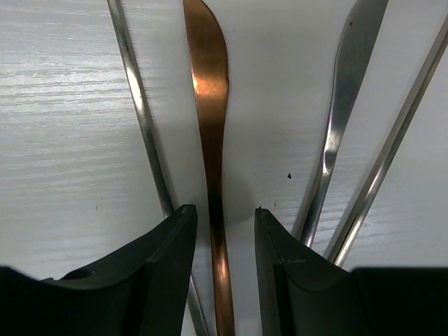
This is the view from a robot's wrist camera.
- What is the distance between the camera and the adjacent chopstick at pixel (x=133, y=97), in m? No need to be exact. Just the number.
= 0.14
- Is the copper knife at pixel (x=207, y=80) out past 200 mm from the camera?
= no
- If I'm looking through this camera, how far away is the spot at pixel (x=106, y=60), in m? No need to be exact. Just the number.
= 0.13
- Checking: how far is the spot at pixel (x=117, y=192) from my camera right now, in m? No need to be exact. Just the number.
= 0.15
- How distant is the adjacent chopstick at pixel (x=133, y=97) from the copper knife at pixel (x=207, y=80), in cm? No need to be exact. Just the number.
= 3
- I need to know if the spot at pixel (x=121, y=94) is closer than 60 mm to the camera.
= no
